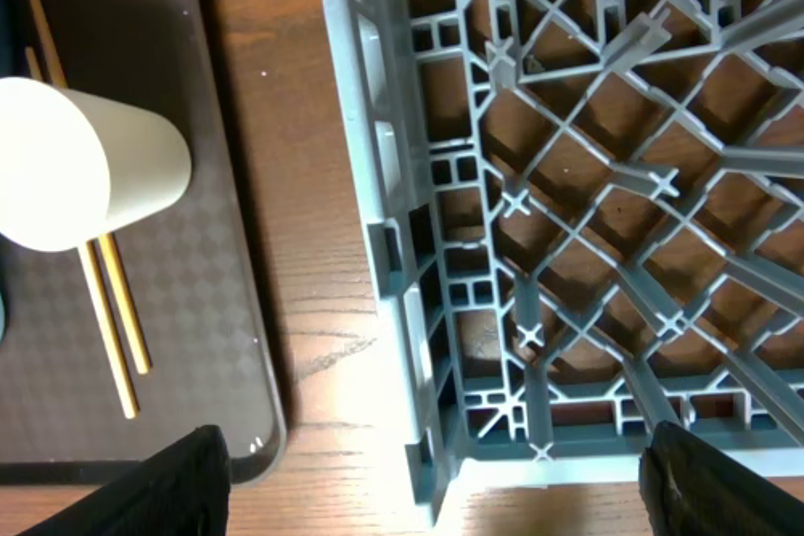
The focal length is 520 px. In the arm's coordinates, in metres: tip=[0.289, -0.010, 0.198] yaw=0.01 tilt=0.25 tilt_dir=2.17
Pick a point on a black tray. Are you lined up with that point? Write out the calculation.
Black tray: pixel (26, 425)
Spot straight below the gripper: (481, 264)
Offset right in the picture ≈ -0.332 m
Offset up in the picture ≈ -0.134 m
Picture right, in the arm's axes = (cos(yaw), sin(yaw)) = (cos(0.01), sin(0.01)) = (1.000, 0.010)
Picture up, in the arm's axes = (-sin(yaw), cos(yaw)) = (-0.010, 1.000)
Move = offset right * picture right + offset up * picture up = -0.332 * (1.000, 0.010) + (-0.134) * (-0.010, 1.000) = (-0.331, -0.137) m
Goal = tip + move = (0.289, -0.010) + (-0.331, -0.137) = (-0.042, -0.147) m
Distance to move = sqrt((-0.331)^2 + (-0.137)^2) = 0.358 m
Lined up (within 0.02 m)? 0.358 >= 0.02, so no
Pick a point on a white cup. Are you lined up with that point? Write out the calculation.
White cup: pixel (73, 160)
Spot straight below the gripper: (481, 264)
Offset right in the picture ≈ -0.178 m
Offset up in the picture ≈ 0.056 m
Picture right, in the arm's axes = (cos(yaw), sin(yaw)) = (cos(0.01), sin(0.01)) = (1.000, 0.010)
Picture up, in the arm's axes = (-sin(yaw), cos(yaw)) = (-0.010, 1.000)
Move = offset right * picture right + offset up * picture up = -0.178 * (1.000, 0.010) + 0.056 * (-0.010, 1.000) = (-0.179, 0.054) m
Goal = tip + move = (0.289, -0.010) + (-0.179, 0.054) = (0.110, 0.044) m
Distance to move = sqrt((-0.179)^2 + 0.054^2) = 0.187 m
Lined up (within 0.02 m)? 0.187 >= 0.02, so no
